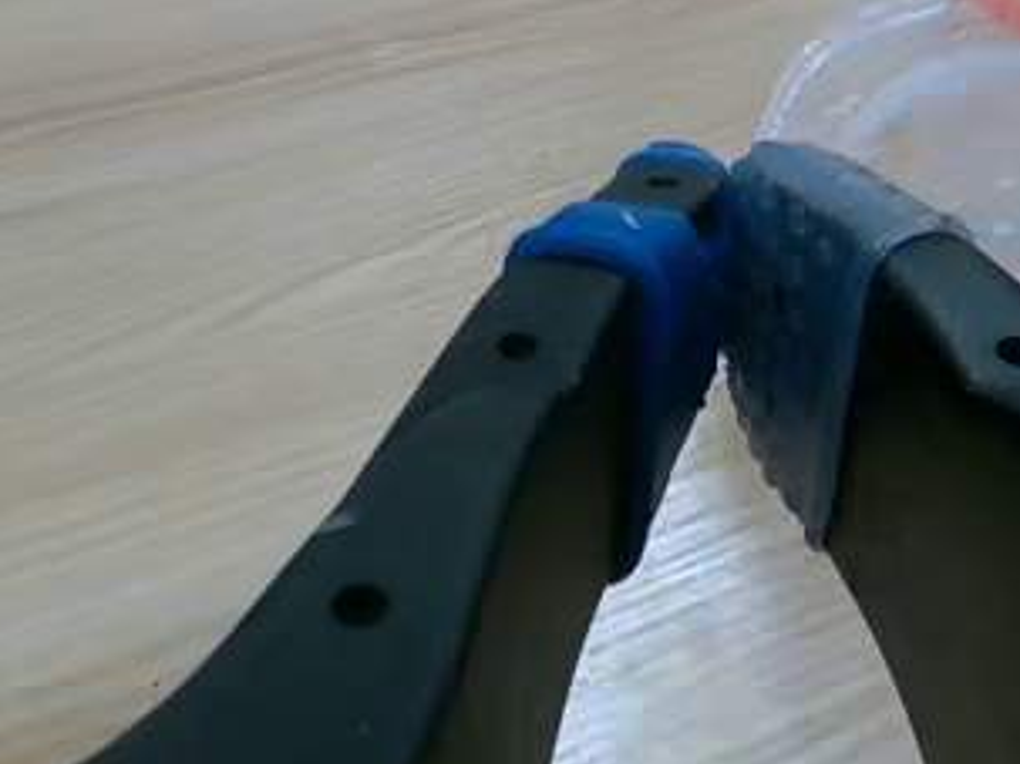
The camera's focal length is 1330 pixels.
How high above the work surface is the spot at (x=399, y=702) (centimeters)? 16.4 cm.
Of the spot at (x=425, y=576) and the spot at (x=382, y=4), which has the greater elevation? The spot at (x=425, y=576).
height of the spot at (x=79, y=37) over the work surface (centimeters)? 0.0 cm.
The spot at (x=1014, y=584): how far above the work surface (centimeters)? 15.6 cm.
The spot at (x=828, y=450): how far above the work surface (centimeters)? 14.3 cm.
